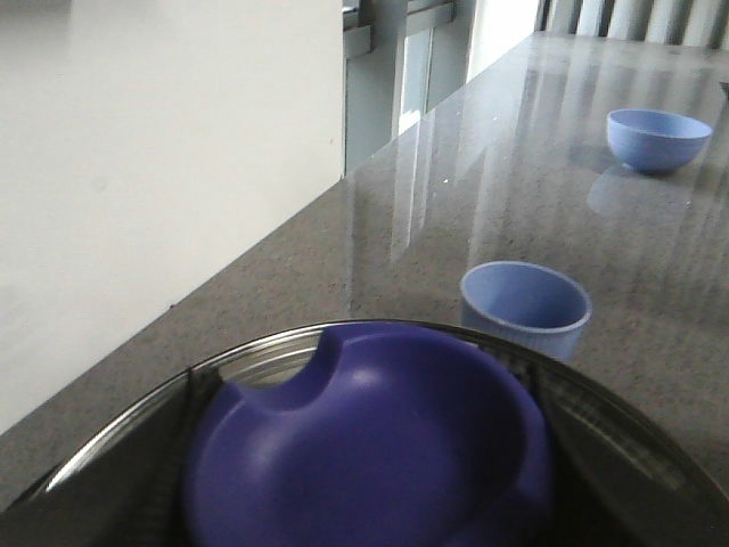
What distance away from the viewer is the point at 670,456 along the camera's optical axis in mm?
137

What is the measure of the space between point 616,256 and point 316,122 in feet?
1.238

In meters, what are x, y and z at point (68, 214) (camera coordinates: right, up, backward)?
(-0.195, 0.024, -0.373)

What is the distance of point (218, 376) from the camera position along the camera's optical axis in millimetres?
105

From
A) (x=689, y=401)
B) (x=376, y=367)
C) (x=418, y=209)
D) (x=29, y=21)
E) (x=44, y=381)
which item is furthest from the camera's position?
(x=418, y=209)

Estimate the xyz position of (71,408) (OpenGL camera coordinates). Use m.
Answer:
(-0.203, -0.109, -0.391)

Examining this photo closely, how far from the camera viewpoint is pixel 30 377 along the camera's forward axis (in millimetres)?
382

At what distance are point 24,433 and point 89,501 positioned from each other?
1.212 feet

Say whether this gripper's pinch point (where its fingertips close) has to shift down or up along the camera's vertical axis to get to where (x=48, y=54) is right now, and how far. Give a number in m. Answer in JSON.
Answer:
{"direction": "up", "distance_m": 0.149}

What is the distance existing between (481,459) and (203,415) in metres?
0.048

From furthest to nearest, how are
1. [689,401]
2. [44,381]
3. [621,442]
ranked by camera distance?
[689,401], [44,381], [621,442]

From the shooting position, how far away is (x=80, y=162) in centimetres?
37.0

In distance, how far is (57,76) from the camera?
34.2 cm

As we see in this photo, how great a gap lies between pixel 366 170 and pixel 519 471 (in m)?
0.741

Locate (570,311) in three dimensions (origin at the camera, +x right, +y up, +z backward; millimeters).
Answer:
(137, -41, -377)

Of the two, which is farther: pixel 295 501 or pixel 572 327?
pixel 572 327

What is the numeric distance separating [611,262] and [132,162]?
491 mm

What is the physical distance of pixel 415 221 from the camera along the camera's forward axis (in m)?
0.682

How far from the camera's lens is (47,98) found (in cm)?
33.9

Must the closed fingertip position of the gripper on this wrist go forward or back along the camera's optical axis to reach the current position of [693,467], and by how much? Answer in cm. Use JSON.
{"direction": "forward", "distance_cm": 2.3}

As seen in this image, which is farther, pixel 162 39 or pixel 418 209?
pixel 418 209

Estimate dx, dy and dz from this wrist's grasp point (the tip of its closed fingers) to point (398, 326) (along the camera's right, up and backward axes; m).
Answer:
(0.007, 0.017, -0.003)

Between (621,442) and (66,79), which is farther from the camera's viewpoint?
(66,79)

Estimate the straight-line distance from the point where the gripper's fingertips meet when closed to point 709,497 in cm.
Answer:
9.5

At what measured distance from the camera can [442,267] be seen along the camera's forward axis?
595 mm

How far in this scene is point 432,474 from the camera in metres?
0.099

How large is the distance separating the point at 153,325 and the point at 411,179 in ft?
1.428
